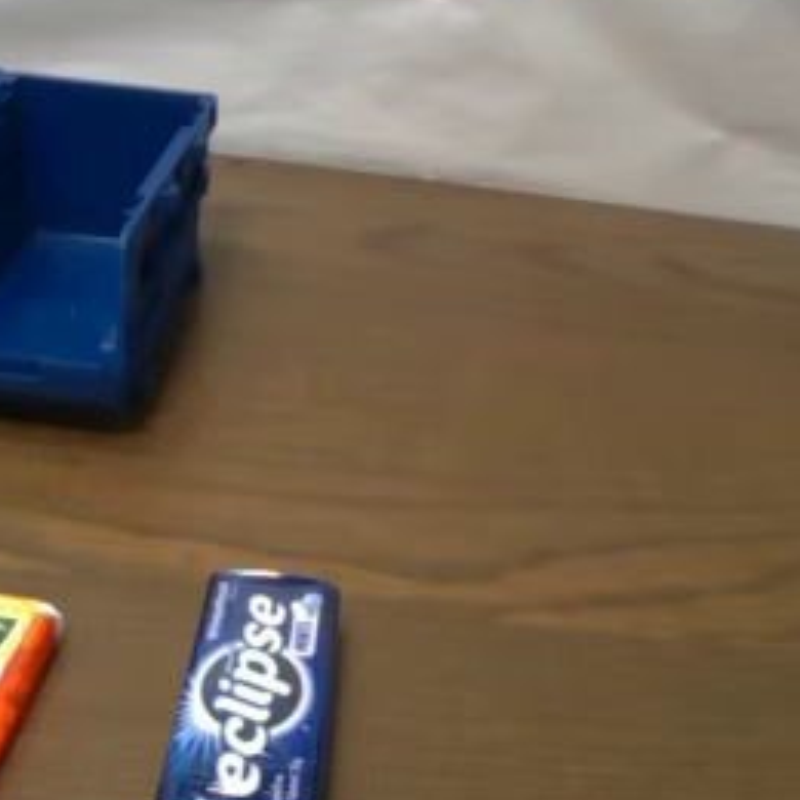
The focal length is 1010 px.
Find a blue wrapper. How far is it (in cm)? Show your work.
Location: (241, 789)
Edge pixels: (179, 711), (329, 728)
Span in the image = sqrt((329 - 179)**2 + (728 - 711)**2) = 151 px
Physical span ~ 3.7 cm
Distance from the camera = focal length * physical span / span in the image = 1010 * 3.7 / 151 = 24.7 cm
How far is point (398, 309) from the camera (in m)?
0.49
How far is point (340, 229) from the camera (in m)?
0.55
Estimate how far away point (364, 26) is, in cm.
56.0
